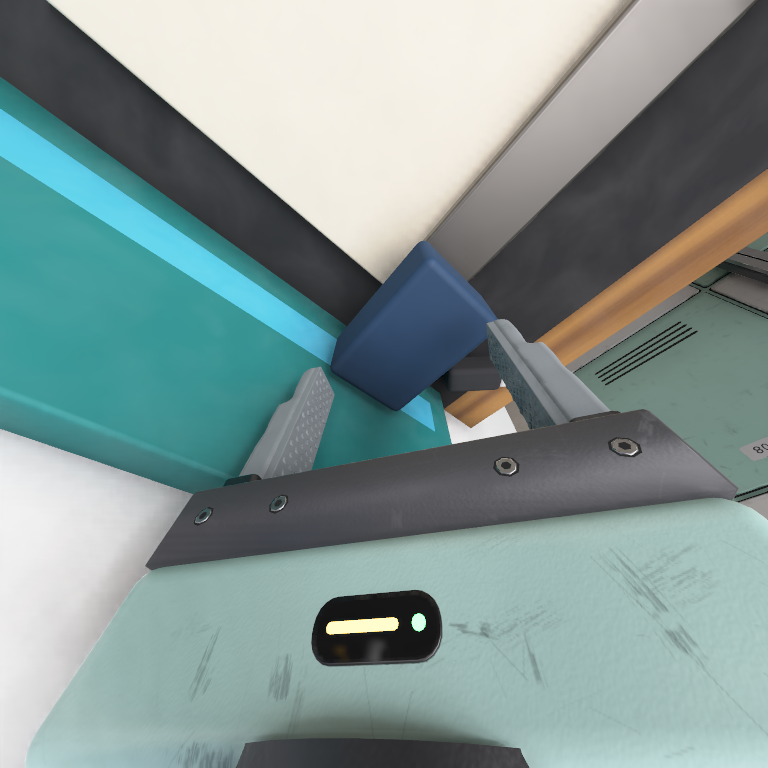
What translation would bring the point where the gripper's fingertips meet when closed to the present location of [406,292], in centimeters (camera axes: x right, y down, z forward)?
(0.2, -3.8, 0.3)

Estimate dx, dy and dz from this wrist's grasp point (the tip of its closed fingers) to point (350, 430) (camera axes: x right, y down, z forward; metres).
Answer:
(-0.031, 0.040, 0.021)

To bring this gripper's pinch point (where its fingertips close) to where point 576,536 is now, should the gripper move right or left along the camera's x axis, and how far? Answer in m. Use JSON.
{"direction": "right", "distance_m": 0.018}

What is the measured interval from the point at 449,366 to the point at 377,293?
0.221ft

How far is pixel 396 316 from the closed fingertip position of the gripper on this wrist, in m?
0.029

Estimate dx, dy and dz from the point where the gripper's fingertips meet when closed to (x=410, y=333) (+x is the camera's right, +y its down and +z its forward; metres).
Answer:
(0.005, -0.018, 0.018)

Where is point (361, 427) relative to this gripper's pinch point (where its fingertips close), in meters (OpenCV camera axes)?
(-0.025, 0.039, 0.030)

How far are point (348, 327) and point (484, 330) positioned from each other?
0.092m

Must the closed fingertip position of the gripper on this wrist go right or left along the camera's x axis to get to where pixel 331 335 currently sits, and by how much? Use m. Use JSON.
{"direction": "left", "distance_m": 0.052}

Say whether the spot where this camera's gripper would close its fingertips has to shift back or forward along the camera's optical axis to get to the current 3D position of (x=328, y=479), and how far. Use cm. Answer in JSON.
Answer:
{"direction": "back", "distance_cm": 8.4}

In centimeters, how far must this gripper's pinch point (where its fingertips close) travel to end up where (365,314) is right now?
5.2

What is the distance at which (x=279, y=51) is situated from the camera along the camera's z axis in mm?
150

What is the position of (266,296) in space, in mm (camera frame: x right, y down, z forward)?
(-82, -61, 200)

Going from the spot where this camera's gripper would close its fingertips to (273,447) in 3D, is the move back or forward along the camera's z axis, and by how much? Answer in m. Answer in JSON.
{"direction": "back", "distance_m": 0.046}

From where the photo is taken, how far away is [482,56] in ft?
0.495

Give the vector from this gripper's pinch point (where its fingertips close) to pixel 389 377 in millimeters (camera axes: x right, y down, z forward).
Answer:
(-7, 7, 39)

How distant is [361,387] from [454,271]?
0.094 meters

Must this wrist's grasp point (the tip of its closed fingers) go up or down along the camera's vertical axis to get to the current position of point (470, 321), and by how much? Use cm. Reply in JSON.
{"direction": "up", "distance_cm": 2.4}

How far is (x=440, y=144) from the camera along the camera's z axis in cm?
17.3

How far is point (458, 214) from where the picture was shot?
0.608 feet
